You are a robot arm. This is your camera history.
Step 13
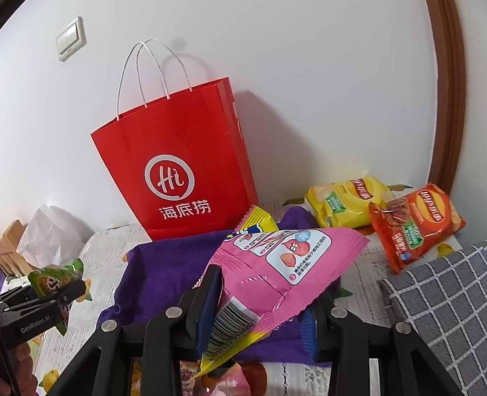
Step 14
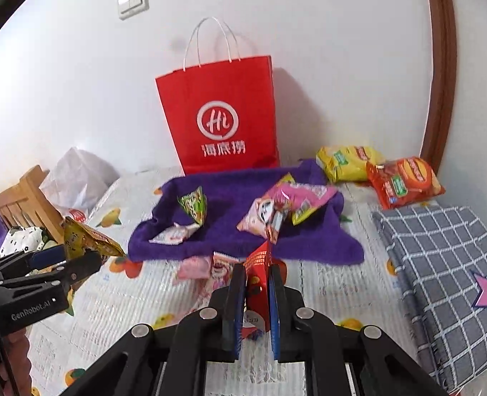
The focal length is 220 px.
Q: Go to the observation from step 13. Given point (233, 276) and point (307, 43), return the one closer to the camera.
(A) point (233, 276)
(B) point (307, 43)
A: A
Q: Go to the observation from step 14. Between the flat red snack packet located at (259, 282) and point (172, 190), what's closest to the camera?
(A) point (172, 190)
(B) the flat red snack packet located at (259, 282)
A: B
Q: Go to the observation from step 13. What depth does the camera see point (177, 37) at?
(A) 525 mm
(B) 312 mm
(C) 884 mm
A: B
